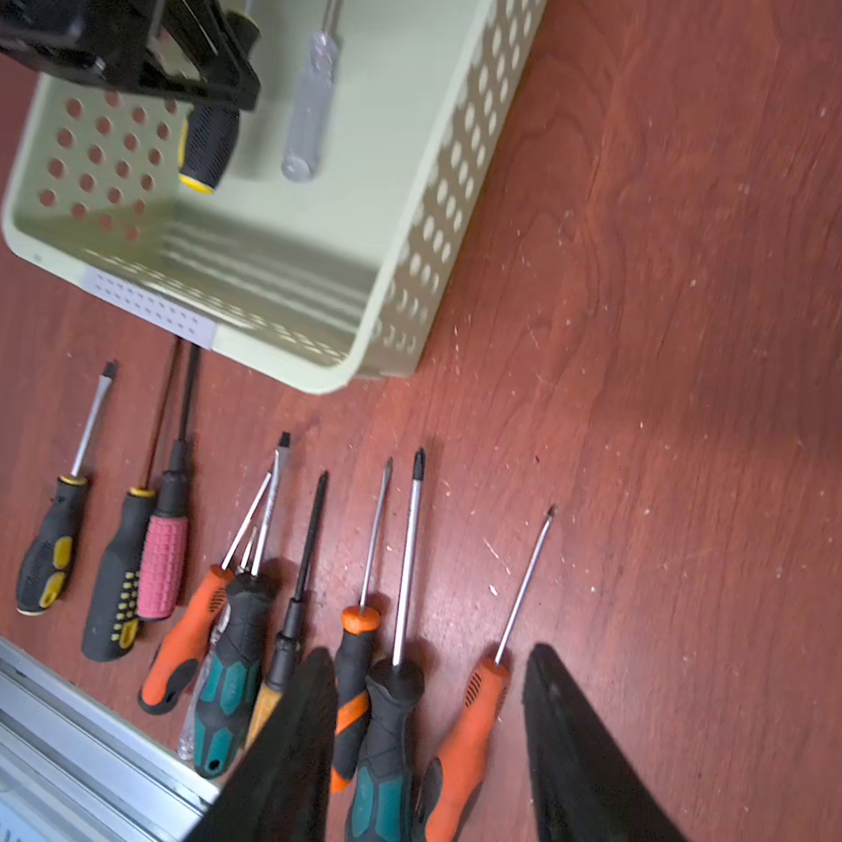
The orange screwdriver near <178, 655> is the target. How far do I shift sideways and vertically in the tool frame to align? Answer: left 14.9 centimetres, then down 15.6 centimetres
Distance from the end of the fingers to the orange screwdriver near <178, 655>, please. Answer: 24.8 centimetres
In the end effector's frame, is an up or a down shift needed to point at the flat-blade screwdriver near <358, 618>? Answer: down
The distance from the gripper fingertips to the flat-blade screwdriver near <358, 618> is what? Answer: 16.8 centimetres
